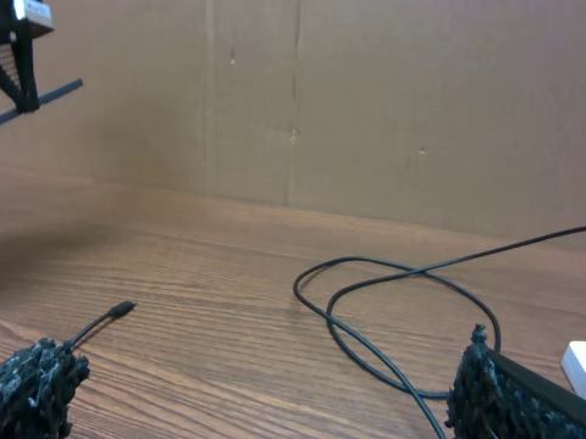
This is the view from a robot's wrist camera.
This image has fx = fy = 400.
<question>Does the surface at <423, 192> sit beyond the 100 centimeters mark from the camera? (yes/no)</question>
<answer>no</answer>
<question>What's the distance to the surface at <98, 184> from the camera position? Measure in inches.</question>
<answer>~28.0 inches</answer>
